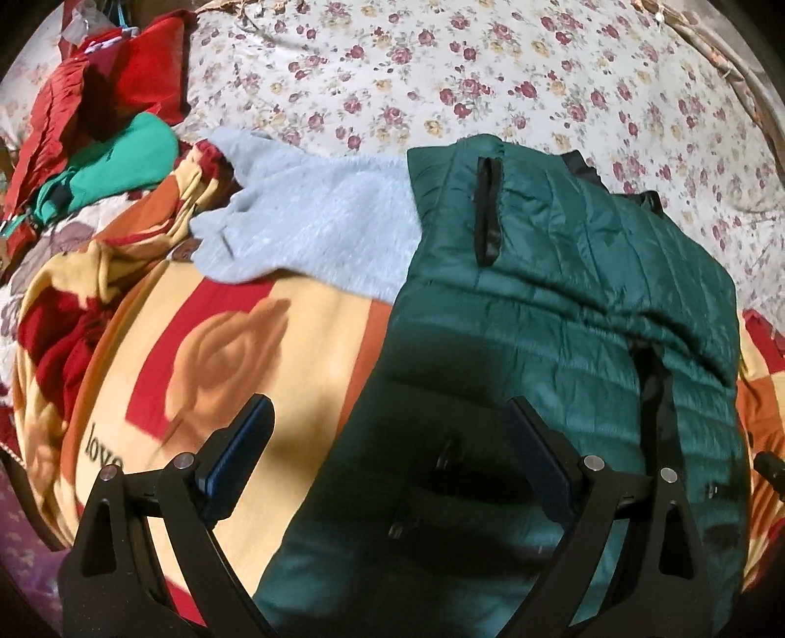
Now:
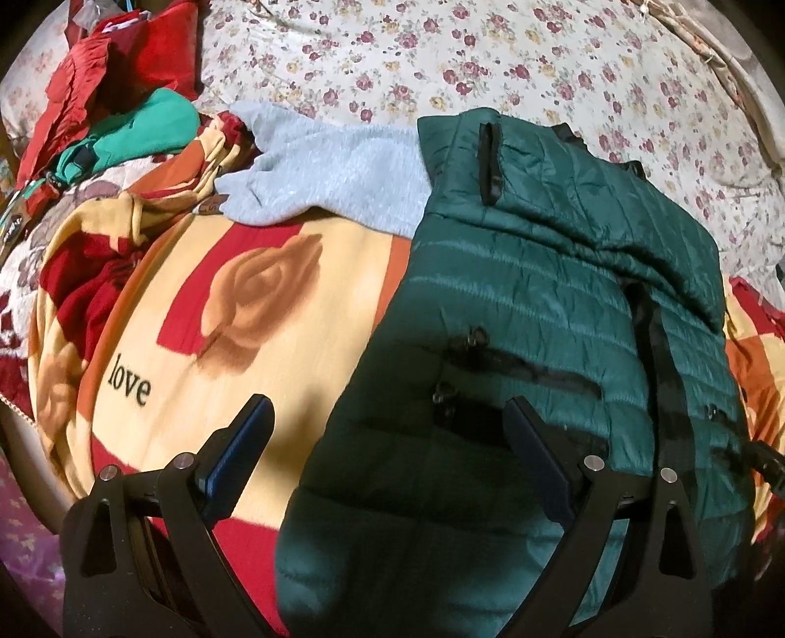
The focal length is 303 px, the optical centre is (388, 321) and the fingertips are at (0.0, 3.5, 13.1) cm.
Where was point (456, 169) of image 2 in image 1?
[447, 218]
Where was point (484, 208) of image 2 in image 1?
[479, 270]
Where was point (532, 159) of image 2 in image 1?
[537, 205]
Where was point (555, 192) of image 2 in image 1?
[564, 246]
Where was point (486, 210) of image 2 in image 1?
[480, 272]
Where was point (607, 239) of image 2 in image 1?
[621, 304]
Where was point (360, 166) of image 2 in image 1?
[339, 212]
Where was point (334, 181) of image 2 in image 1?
[305, 235]
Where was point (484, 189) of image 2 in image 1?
[480, 245]
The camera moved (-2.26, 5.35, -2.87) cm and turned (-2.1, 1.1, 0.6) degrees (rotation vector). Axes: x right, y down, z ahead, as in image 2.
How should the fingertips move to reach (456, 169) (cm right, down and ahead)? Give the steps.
In image 1: (447, 218)
Lens distortion: too large to triangulate
Estimated depth ≈ 26.1 cm
Right of the camera ≈ 6.5 cm
Down from the camera ≈ -14.7 cm
From the fingertips = (right, down, depth) - fingertips = (6.5, -14.7, 26.1) - (0.0, 3.5, 13.1) = (6.5, -18.2, 13.0) cm
Between the fingers? no
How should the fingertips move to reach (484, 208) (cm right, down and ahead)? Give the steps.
In image 1: (479, 270)
Lens distortion: too large to triangulate
Estimated depth ≈ 25.0 cm
Right of the camera ≈ 8.7 cm
Down from the camera ≈ -10.2 cm
From the fingertips = (right, down, depth) - fingertips = (8.7, -10.2, 25.0) - (0.0, 3.5, 13.1) = (8.7, -13.7, 11.9) cm
Between the fingers? no
